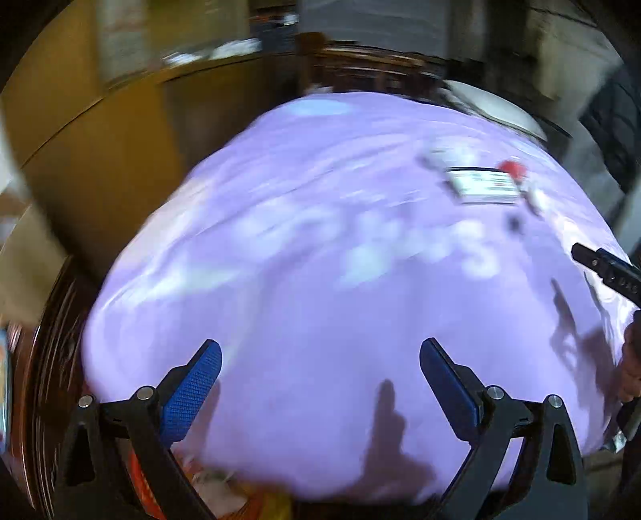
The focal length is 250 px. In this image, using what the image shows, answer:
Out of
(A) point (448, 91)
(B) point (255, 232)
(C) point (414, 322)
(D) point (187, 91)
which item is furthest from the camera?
(A) point (448, 91)

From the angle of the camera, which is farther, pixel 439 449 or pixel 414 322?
pixel 414 322

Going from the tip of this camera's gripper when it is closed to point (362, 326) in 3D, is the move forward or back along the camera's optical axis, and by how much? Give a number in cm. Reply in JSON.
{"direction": "forward", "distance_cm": 2.8}

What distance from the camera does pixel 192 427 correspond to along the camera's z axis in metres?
0.117

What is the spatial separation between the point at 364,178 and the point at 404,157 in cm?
9.4

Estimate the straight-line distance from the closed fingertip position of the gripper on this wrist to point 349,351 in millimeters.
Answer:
29

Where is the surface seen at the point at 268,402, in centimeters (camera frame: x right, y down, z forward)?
(-3.1, 7.7, 12.7)

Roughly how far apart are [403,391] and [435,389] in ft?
0.162

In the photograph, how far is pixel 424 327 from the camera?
6.16 inches

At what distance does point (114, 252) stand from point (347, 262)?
574 millimetres

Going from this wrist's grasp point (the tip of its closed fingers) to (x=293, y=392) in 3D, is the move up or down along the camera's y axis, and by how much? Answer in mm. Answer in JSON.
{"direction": "down", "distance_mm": 36}

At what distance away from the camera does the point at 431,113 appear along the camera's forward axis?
1.640 ft

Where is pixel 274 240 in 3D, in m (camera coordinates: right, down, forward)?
(-0.039, -0.025, 0.200)

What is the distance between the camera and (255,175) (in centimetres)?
26.4

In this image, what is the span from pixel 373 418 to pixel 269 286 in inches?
4.47

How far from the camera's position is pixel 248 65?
1.750 feet

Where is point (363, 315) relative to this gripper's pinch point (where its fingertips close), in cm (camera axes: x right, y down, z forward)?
(2.9, -0.5, 3.2)

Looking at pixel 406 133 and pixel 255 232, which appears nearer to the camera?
pixel 255 232

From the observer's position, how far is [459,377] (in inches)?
2.90

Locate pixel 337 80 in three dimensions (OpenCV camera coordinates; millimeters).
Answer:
(73, -898, 898)

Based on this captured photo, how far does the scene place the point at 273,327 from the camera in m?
0.156

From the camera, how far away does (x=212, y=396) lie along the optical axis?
0.128 metres

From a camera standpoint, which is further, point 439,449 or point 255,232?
point 255,232

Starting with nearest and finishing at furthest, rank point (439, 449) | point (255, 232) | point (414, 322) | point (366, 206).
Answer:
point (439, 449), point (414, 322), point (255, 232), point (366, 206)

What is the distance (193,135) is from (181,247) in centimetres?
23.8

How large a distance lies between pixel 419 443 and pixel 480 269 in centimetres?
15.3

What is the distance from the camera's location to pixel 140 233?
0.222 m
